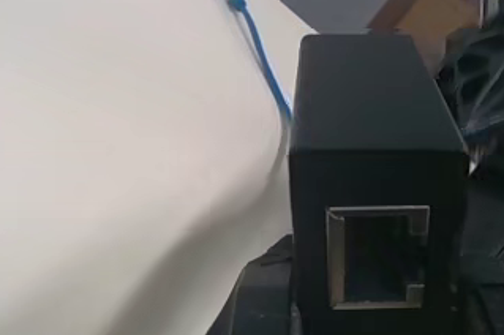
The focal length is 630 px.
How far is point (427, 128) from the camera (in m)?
0.075
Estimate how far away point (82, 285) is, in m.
0.199
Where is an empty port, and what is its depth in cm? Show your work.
Position in the image: (376, 256)
Edges: (327, 257), (427, 257)
Size in pixels = 427 - 327 = 100 px
Actual size ≈ 1.2 cm
Depth = focal length * actual size / size in pixels = 630 * 1.2 / 100 = 7.6 cm
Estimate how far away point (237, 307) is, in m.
0.076
